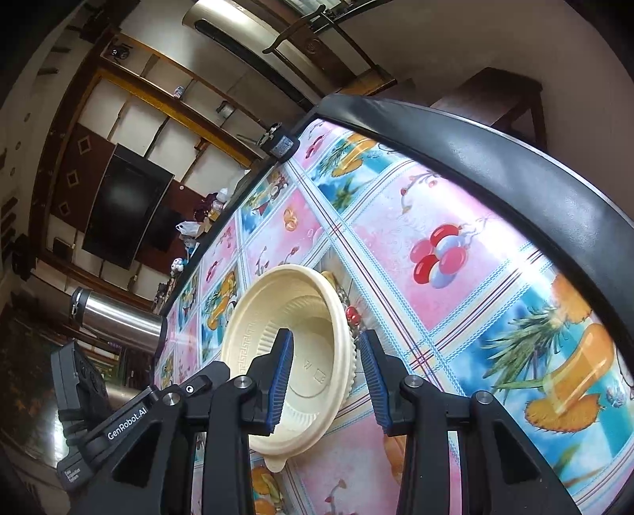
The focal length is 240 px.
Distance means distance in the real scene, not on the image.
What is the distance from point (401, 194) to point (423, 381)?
161 mm

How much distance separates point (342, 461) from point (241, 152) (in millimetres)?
2324

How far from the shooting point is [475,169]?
15.0 centimetres

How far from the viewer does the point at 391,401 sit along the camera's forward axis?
0.228ft

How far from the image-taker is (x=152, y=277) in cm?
245.0

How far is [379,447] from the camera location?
0.127m

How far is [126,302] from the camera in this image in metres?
2.338

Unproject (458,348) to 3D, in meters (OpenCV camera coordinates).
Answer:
(0.077, 0.043, 0.120)

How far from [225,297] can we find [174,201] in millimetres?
2247

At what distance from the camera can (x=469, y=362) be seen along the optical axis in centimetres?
11.2

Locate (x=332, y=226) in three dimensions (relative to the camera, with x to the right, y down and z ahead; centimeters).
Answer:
(0.9, -4.6, 24.1)

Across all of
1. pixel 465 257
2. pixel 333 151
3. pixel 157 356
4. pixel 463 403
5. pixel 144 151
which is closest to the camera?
pixel 463 403

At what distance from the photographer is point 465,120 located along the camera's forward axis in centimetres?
17.4

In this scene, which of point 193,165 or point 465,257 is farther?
point 193,165

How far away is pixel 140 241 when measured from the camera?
2.023 m

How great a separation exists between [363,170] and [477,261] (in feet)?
0.522

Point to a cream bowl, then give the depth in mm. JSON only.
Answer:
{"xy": [277, 317], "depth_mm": 223}

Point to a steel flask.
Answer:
(115,321)

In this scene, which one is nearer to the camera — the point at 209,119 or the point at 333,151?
the point at 333,151
